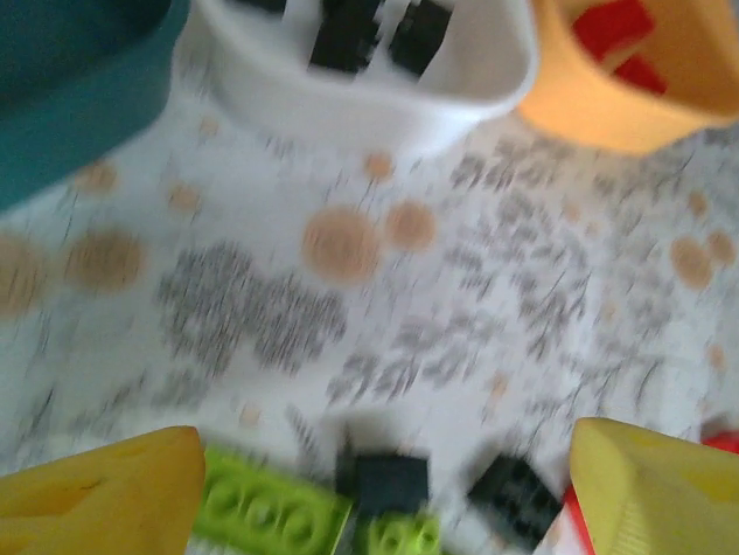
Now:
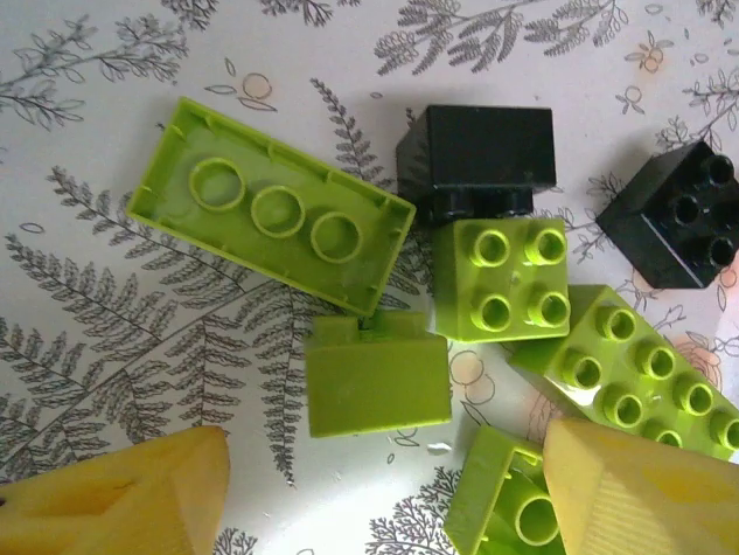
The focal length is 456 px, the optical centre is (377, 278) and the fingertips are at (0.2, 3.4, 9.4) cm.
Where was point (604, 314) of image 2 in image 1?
out of view
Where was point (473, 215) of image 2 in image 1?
[382, 515]
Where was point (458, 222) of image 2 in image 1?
[372, 523]
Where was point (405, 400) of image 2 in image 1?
out of view
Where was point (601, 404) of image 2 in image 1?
out of view
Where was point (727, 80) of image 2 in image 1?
[546, 398]
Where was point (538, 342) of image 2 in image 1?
out of view
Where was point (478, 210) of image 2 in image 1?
[386, 512]
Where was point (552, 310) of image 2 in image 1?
out of view
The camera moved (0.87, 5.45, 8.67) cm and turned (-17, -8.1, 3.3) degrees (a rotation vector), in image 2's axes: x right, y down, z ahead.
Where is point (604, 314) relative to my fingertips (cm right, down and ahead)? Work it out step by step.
In image 1: out of view, so can't triangulate
Depth by eye ≈ 12.0 cm
Right of the camera = (x - centre x) × depth / focal length = (604 - 377) × 12.0 / 456 = 6.0 cm
Down from the camera = (y - centre y) × depth / focal length = (314 - 278) × 12.0 / 456 = 0.9 cm
From the fingertips = (right, down, depth) - fingertips = (6.0, 0.9, 12.0) - (0.2, 3.4, 9.4) = (5.8, -2.5, 2.6) cm
Between the fingers? no
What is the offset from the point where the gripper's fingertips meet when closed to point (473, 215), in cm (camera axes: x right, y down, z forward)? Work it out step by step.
In image 1: (382, 515)
Lens distortion: small
With the camera's turn undone = (382, 515) rotated by (17, 8.1, -3.3) degrees = (453, 362)
Parallax in y = 362 - 215 = 147 px
Pixels from centre = 362 - 278 = 84 px
Depth = (focal length × move down - pixels from centre × move ahead) / parallax = (456 × 5.45 - 84 × 8.67) / 147 = (2485.2 - 728.28) / 147 = 1756.92 / 147 = 12.0 cm
Right of the camera = (x - centre x) × depth / focal length = (473 - 377) × 12.0 / 456 = 2.5 cm
Down from the camera = (y - centre y) × depth / focal length = (215 - 278) × 12.0 / 456 = -1.7 cm
From the fingertips = (right, down, depth) - fingertips = (2.5, -1.7, 12.0) - (0.2, 3.4, 9.4) = (2.3, -5.1, 2.6) cm
Between the fingers? no
